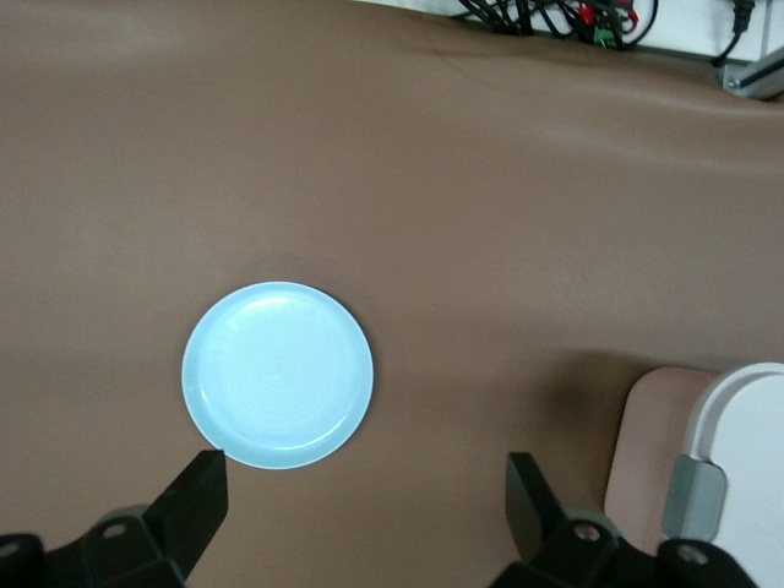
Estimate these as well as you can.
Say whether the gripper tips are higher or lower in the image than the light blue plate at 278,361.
The gripper tips are lower in the image.
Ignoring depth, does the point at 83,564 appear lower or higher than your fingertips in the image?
The point at 83,564 is lower in the image.
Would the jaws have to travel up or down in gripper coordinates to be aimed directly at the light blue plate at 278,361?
The gripper should go down.
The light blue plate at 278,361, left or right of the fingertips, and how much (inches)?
My estimate is 4.3 in left.
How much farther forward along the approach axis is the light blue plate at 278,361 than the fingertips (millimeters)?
Roughly 314 mm ahead of the tips.
